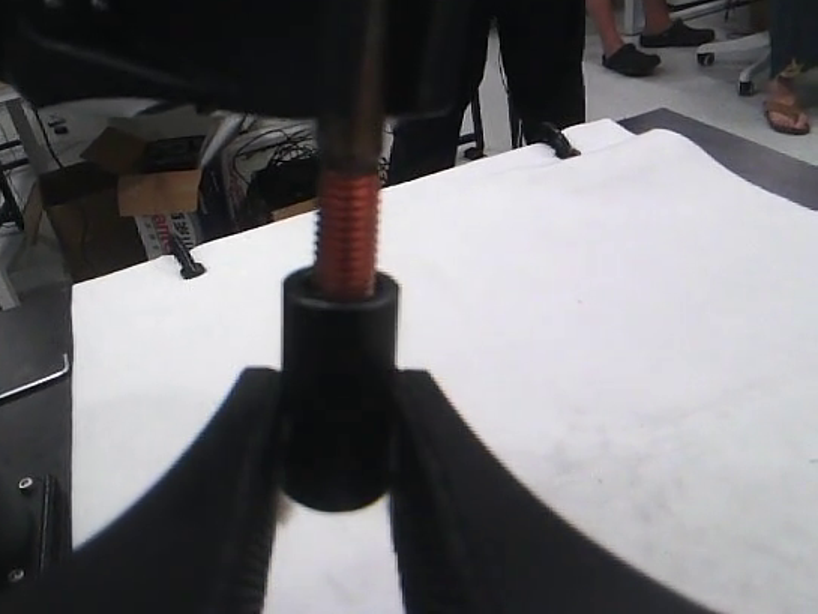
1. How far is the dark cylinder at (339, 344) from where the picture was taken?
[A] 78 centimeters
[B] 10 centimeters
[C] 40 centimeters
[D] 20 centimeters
[B] 10 centimeters
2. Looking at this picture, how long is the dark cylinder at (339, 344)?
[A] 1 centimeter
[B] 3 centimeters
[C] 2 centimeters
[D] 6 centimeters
[B] 3 centimeters
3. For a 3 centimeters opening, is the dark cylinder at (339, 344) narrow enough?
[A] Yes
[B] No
[A] Yes
